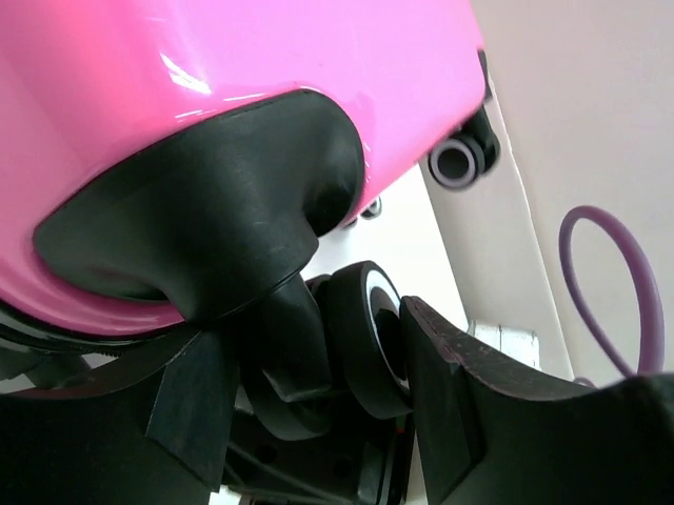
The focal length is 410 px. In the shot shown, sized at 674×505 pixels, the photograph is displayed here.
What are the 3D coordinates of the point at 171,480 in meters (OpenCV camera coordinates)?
(-0.032, 0.042, 0.079)

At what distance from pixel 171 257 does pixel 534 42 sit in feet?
2.292

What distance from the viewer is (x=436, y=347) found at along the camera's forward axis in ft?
0.304

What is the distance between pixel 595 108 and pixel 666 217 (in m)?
0.182

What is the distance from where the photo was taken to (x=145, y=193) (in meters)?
0.090

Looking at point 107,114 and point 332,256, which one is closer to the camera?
point 107,114

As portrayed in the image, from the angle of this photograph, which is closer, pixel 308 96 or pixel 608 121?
pixel 308 96

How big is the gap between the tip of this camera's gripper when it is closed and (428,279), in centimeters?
51.2

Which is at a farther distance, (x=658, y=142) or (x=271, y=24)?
(x=658, y=142)

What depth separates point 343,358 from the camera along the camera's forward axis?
4.82 inches

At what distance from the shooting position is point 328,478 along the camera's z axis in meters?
0.157

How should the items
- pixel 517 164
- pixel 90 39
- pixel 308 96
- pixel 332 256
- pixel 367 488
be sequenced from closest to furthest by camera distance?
pixel 90 39, pixel 308 96, pixel 367 488, pixel 332 256, pixel 517 164

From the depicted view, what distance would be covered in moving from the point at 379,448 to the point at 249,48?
147 millimetres

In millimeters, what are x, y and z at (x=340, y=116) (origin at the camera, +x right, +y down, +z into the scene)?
(1, -43, 118)

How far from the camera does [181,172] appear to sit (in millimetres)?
88

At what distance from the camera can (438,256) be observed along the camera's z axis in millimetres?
687

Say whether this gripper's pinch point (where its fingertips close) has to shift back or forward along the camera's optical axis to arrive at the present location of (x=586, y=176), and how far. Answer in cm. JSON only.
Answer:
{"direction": "forward", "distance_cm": 45.3}

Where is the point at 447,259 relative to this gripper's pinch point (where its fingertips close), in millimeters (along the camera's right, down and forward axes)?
(199, -24, 562)

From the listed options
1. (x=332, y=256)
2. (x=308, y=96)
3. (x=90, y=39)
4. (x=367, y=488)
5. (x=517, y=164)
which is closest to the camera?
(x=90, y=39)

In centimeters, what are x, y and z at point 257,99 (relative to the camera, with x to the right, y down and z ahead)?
(-1.9, -3.9, 9.6)

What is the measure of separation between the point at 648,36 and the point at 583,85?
87 mm

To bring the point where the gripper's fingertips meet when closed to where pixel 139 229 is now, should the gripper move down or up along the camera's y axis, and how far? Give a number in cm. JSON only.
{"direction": "up", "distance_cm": 2.4}

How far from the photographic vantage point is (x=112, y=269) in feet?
0.335

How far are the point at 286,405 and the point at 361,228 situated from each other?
415 millimetres

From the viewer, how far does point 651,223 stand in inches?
22.36

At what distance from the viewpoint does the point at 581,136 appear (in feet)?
1.954

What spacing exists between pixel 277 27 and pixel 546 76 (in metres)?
0.646
